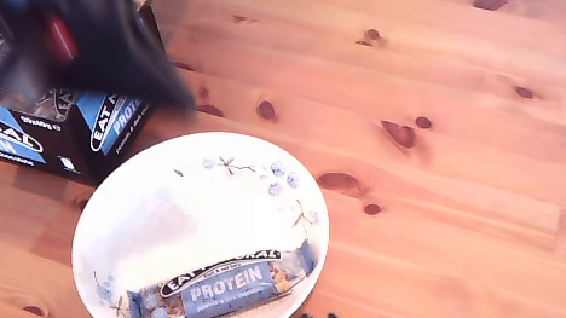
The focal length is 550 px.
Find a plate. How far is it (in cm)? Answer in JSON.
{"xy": [200, 201], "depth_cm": 46.8}
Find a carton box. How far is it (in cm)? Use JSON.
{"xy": [81, 144], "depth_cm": 43.8}
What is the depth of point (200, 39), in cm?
59.0
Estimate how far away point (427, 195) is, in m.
0.48
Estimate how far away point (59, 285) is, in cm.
43.9
